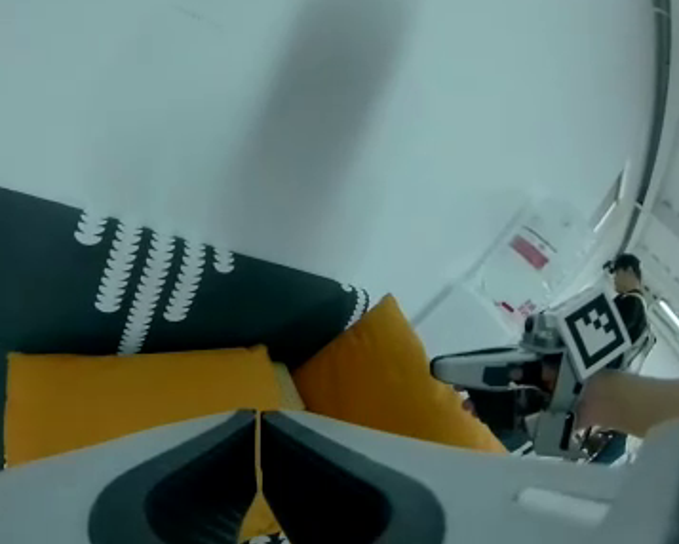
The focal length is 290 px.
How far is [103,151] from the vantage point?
0.331 meters

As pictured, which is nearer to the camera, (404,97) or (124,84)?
(124,84)

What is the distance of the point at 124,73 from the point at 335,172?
0.432m

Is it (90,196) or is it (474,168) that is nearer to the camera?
(90,196)

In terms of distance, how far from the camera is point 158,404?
387 millimetres

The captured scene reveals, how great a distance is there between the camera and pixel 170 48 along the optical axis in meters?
0.303

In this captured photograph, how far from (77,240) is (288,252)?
444mm

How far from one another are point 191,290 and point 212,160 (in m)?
0.254

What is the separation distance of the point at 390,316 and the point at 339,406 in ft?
0.847

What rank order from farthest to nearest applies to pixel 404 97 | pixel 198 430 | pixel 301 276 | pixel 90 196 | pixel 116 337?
pixel 301 276, pixel 404 97, pixel 116 337, pixel 90 196, pixel 198 430

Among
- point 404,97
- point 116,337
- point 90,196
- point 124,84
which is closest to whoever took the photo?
point 124,84

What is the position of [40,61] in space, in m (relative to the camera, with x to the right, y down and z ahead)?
(-0.382, -0.303, 0.201)

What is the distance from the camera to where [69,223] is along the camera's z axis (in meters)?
0.331

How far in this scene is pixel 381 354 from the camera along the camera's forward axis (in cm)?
69.2

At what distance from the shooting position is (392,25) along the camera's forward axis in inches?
17.87

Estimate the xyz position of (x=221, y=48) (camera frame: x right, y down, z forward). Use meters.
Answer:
(-0.157, -0.343, 0.343)

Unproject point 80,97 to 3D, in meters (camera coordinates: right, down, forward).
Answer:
(-0.355, -0.263, 0.267)

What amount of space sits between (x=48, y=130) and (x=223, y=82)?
287mm

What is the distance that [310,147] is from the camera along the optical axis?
533mm

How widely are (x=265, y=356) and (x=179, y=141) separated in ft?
1.542

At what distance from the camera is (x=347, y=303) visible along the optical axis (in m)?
0.842

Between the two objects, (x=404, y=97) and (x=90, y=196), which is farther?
(x=404, y=97)

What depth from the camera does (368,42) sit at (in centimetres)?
45.4
